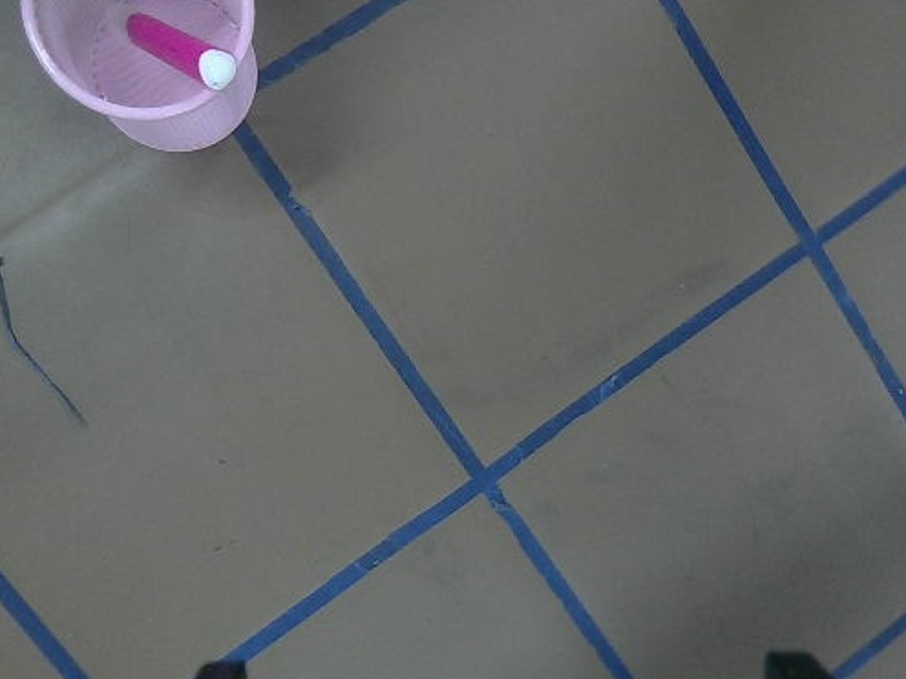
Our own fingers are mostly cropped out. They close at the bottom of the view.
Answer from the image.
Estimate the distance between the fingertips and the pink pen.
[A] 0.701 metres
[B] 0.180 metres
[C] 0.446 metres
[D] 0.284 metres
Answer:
D
